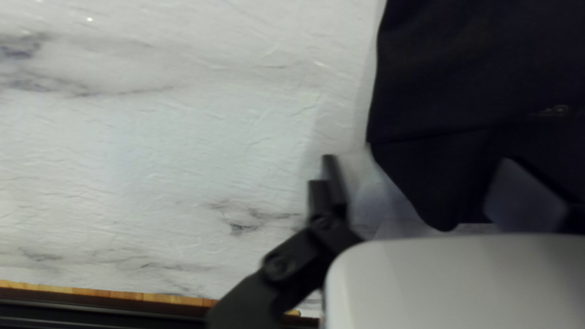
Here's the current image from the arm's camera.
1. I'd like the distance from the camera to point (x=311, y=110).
roughly 0.146 m
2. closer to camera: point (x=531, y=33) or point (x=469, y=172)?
point (x=531, y=33)
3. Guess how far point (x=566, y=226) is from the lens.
roughly 0.114 m
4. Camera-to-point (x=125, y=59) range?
roughly 0.129 m
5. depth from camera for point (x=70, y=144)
roughly 0.148 m
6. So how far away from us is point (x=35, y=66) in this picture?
roughly 0.128 m
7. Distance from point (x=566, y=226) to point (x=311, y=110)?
roughly 0.104 m
